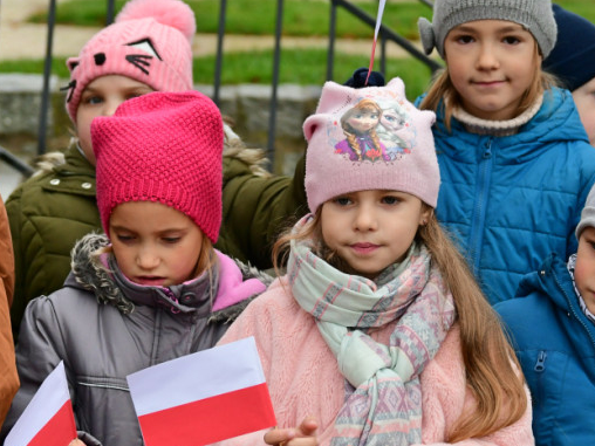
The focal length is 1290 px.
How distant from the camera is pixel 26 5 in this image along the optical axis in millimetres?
12430

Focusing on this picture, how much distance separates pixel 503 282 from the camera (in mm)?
3188

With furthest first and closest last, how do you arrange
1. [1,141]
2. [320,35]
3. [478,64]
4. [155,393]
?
[320,35], [1,141], [478,64], [155,393]

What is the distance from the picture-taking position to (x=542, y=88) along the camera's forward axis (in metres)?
3.44

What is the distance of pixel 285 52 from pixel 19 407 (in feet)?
19.0

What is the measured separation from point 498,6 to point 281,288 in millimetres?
1044

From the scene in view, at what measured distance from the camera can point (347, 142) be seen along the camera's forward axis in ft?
9.26

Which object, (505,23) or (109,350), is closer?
(109,350)

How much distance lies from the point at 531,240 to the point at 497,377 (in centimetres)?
59

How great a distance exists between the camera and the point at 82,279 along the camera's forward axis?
2.91 meters

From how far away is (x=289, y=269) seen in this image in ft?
9.23

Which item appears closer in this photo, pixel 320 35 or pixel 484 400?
pixel 484 400

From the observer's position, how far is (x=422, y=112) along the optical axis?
2949mm

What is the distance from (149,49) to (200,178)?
0.84 metres

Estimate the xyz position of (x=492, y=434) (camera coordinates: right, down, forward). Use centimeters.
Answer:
(41, 44, 268)

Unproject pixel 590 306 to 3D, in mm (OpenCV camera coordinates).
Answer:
(651, 184, 2838)

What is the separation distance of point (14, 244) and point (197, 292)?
862 mm

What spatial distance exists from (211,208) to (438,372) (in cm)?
65

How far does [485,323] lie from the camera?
109 inches

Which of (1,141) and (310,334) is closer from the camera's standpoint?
(310,334)

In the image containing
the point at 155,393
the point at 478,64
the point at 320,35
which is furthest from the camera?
the point at 320,35

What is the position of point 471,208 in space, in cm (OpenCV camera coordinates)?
(44, -4, 326)

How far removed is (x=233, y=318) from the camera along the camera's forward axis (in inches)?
116
